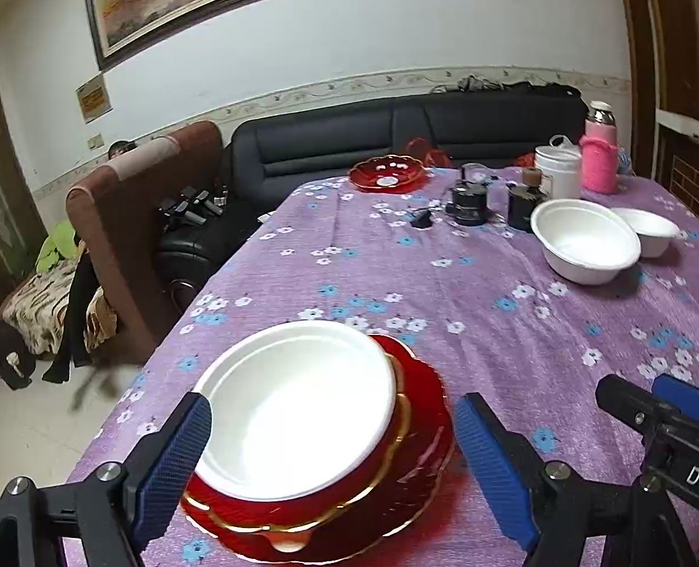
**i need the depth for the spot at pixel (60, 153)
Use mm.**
Estimated at 1998 mm.

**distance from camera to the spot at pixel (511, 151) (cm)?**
Depth: 140.1 cm.

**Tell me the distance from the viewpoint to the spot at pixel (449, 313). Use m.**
Somewhere near 0.377 m.

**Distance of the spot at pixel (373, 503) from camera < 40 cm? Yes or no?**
Yes.

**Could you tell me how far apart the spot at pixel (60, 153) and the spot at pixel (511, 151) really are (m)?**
Approximately 3.079 m.

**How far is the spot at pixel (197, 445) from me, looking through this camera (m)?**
I'd say 0.095 m.

